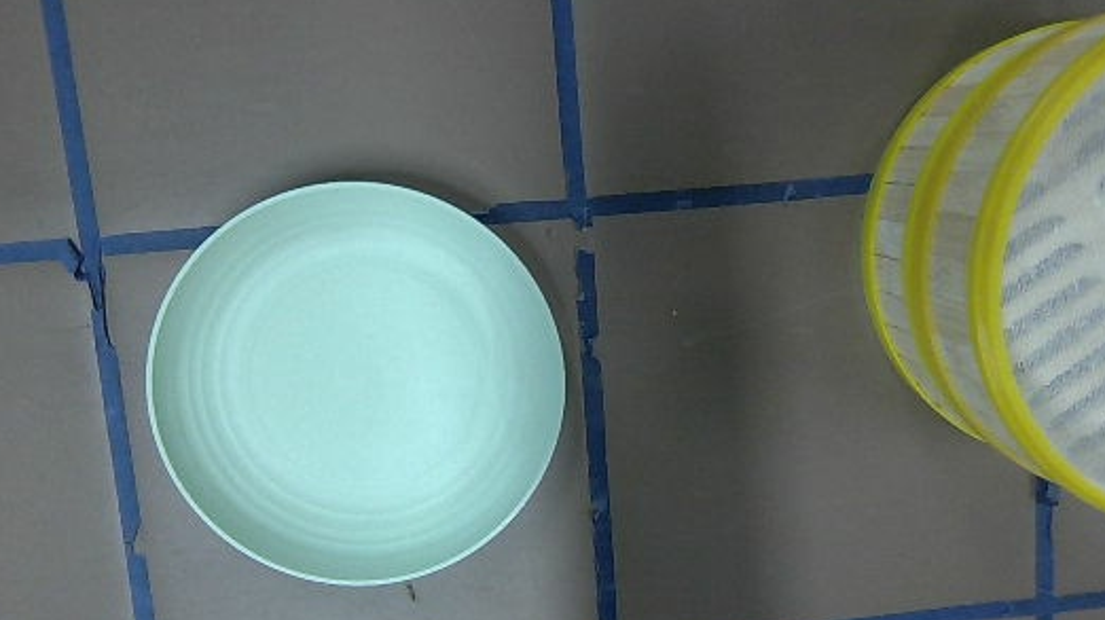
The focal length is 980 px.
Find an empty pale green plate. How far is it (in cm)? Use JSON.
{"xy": [356, 379], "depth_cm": 49.4}
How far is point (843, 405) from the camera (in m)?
0.515
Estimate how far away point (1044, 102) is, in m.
0.382
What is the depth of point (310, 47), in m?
0.470
